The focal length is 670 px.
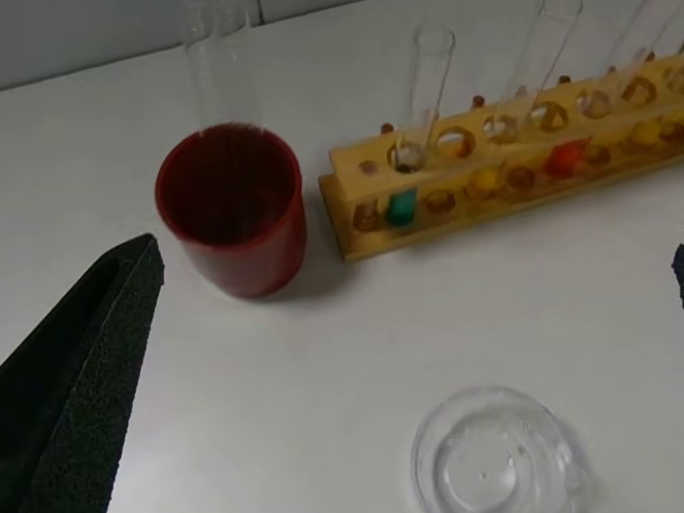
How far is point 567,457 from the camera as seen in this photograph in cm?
39.6

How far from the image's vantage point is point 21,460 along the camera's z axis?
75 millimetres

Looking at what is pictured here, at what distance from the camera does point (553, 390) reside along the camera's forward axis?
414 millimetres

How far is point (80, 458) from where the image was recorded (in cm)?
8.7

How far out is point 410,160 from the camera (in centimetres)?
38.4

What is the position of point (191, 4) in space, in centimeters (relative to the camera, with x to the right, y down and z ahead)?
(-11.2, -18.7, 50.5)

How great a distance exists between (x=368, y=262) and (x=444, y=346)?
0.077m

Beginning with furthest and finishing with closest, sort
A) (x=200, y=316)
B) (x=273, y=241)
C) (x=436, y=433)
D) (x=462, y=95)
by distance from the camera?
(x=462, y=95), (x=200, y=316), (x=436, y=433), (x=273, y=241)

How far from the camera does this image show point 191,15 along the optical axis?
514 mm

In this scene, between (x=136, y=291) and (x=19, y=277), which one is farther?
(x=19, y=277)

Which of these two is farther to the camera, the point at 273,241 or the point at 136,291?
the point at 273,241

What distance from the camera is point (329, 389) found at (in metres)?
0.421

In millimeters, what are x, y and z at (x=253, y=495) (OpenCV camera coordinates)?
(-53, 143, 396)

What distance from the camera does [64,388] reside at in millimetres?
85

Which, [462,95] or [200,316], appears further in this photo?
[462,95]

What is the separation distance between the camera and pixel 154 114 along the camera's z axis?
0.513 meters

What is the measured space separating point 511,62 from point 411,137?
0.591ft

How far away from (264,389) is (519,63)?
315 millimetres

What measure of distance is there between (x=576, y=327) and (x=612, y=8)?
0.279 meters

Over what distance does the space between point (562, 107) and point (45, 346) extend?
363 mm

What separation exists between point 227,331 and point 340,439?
0.102m

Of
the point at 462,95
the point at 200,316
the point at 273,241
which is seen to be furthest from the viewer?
the point at 462,95

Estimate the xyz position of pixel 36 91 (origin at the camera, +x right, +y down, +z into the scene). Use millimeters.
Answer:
(-236, -128, 527)
